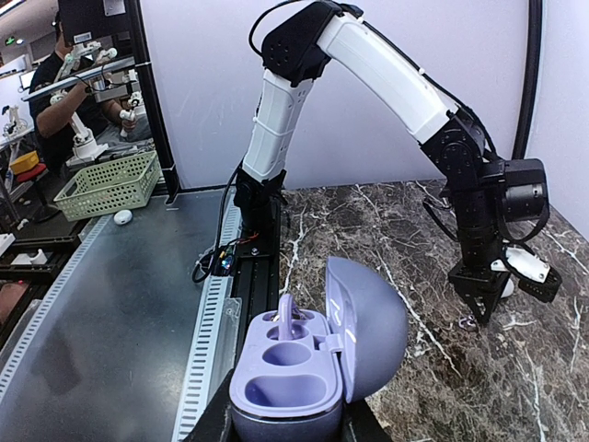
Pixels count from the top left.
Input: Pixel <359, 158> is how far from the camera in mm?
Output: 781
Input: How far away does pixel <322, 273> sit from the point where this was shot in mm?
Output: 534
Input: How far is pixel <263, 308> from me, looking through this camera in mm?
Output: 476
